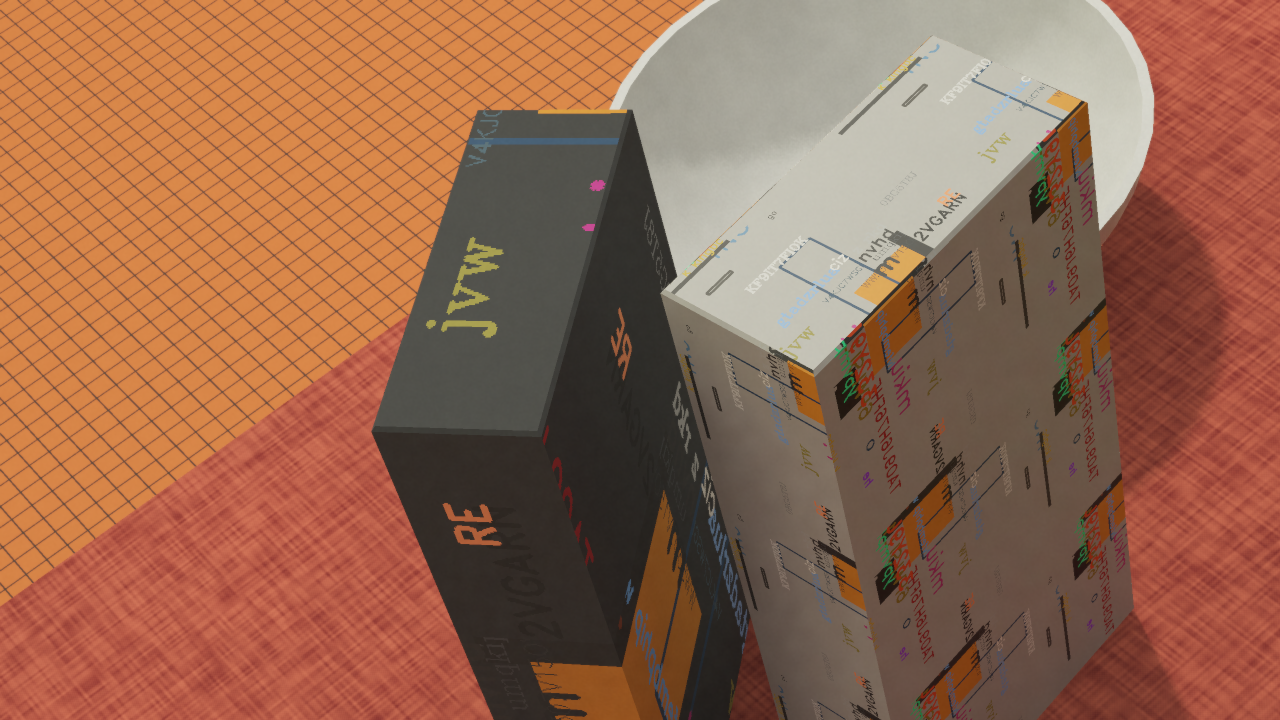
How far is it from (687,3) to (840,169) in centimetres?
140.4

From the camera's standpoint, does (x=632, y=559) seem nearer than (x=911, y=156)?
No

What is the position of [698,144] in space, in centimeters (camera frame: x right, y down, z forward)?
(1.7, -6.2, 75.3)

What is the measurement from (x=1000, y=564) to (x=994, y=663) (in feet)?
0.103

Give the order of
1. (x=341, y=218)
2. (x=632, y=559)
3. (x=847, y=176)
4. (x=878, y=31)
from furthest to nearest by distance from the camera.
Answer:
(x=341, y=218) → (x=878, y=31) → (x=632, y=559) → (x=847, y=176)

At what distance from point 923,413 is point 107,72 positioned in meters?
1.549

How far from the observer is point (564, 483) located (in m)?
0.510

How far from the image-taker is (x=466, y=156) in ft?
1.803

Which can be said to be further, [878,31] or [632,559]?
[878,31]

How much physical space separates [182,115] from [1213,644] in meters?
1.405

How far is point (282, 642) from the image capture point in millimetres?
690

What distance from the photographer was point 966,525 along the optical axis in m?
0.557

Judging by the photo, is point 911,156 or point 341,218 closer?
point 911,156

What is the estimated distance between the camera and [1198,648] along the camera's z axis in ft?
2.079

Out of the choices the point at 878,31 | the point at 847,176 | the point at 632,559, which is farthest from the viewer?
the point at 878,31

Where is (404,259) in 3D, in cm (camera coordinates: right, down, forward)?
(-16.1, -6.9, 178.5)

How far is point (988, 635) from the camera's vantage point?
0.588 meters

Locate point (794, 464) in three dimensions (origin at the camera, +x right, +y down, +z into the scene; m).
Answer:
(0.031, 0.021, 0.515)

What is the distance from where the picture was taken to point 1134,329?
704 millimetres

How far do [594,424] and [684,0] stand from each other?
1.406m

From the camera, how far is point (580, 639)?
547 millimetres

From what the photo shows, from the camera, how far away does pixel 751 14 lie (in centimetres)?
75.9

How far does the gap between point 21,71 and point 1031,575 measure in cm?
154.4
